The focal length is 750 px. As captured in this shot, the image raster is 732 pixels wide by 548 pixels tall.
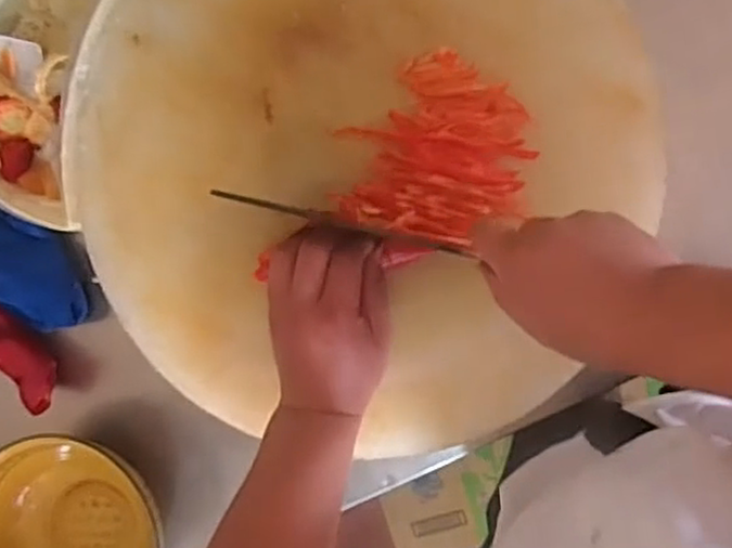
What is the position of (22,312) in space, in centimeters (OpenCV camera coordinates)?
(-30.4, 3.3, 68.6)

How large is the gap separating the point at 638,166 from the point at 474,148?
4.79 inches

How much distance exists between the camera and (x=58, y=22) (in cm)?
68.7

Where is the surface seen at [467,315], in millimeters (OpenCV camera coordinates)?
(80, 32, 580)

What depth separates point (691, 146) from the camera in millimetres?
606

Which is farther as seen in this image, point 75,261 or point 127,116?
point 75,261

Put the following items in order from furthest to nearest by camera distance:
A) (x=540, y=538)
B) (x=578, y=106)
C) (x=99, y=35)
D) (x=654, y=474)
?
(x=99, y=35) → (x=578, y=106) → (x=540, y=538) → (x=654, y=474)

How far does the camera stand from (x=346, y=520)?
1.496 m

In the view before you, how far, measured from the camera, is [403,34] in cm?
57.1

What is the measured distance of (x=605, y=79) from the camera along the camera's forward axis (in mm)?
539

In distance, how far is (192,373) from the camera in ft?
2.062

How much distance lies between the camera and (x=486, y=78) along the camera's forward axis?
0.559 metres

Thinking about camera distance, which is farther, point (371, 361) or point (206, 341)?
point (206, 341)

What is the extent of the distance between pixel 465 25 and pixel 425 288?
20.5 cm

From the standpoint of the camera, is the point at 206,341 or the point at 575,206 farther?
the point at 206,341

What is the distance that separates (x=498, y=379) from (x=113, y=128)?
378mm

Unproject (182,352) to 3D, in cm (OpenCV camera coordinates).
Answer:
(-14.9, 6.3, 62.7)

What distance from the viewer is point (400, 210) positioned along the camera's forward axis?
0.569 metres

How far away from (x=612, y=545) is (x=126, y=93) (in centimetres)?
51.0

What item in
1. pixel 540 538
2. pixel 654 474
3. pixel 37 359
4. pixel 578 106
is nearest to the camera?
pixel 654 474

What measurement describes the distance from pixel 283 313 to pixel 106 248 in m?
0.191

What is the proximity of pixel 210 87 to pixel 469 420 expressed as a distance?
33.8cm

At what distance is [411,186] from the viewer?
1.869 feet
